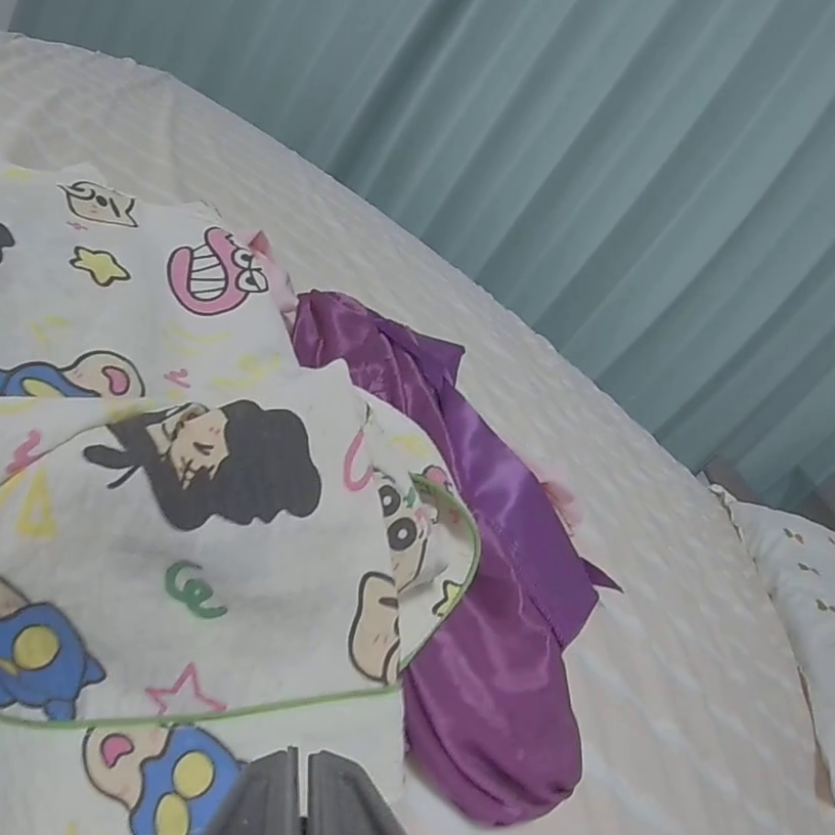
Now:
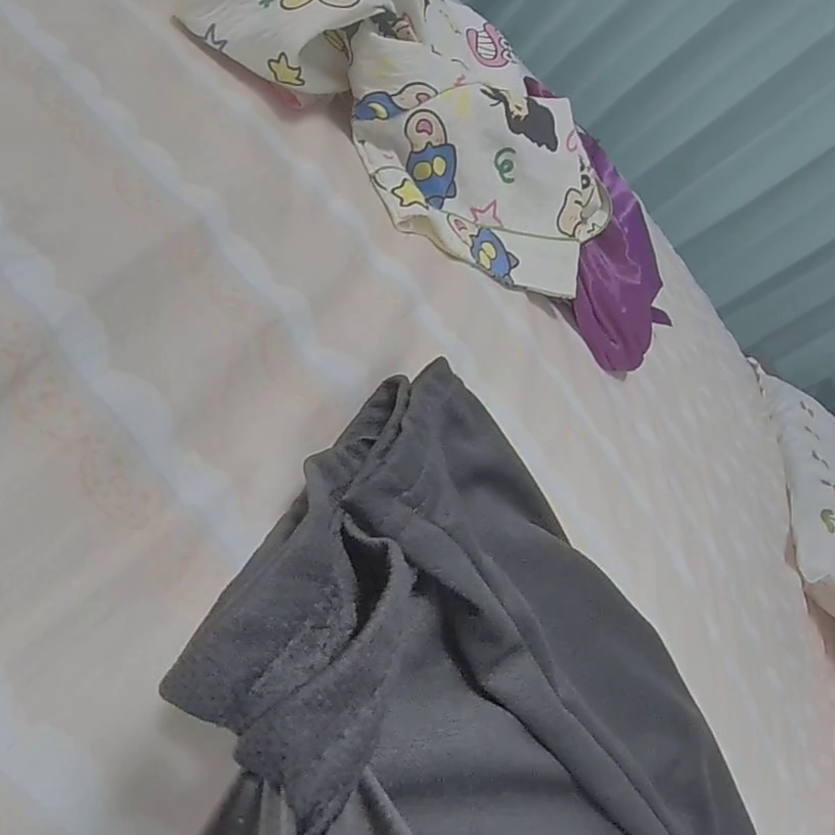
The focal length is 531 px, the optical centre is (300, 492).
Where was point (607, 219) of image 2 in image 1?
[468, 569]
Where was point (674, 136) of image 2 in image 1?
[576, 254]
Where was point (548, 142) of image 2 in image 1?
[294, 497]
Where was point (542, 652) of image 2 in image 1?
out of view
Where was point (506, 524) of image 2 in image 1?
out of view
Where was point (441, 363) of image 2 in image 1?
out of view
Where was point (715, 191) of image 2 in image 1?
[633, 303]
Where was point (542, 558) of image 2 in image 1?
out of view
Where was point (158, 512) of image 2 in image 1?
out of view
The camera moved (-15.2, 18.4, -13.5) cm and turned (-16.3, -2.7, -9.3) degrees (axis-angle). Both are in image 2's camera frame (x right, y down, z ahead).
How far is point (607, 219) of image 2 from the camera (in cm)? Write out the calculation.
Match in image 1: (468, 569)
Lens distortion: too large to triangulate
Depth ≈ 33.3 cm
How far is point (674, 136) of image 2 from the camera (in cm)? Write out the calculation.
Match in image 1: (576, 254)
Lens distortion: too large to triangulate
Depth ≈ 104.3 cm
